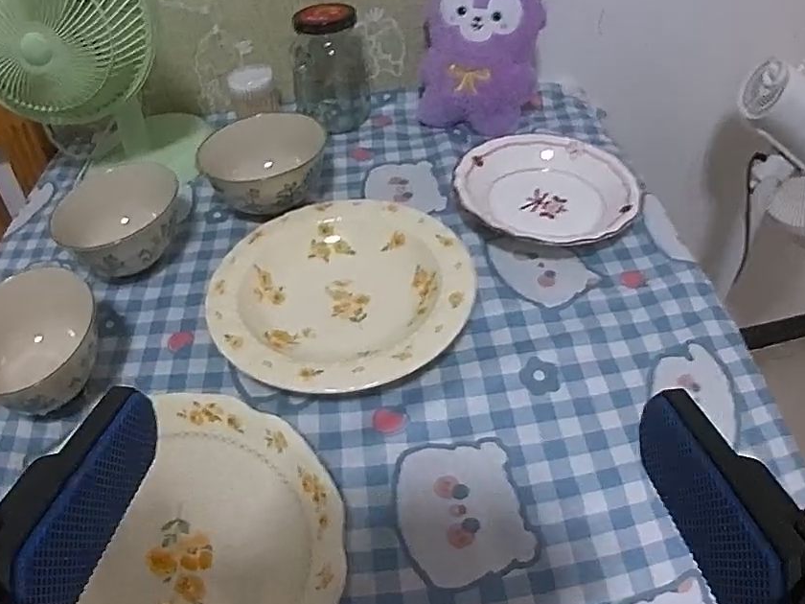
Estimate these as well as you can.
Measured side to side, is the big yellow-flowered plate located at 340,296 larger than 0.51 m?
No.
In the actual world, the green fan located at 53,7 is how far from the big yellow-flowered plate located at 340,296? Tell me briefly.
~0.355 m
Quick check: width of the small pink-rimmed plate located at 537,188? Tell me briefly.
About 0.176 m.
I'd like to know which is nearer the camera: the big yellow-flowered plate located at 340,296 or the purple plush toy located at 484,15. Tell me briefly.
The big yellow-flowered plate is nearer.
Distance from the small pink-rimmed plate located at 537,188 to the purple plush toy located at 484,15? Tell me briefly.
Roughly 0.201 m.
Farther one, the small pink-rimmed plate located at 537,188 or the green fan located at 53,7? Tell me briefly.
Probably the small pink-rimmed plate.
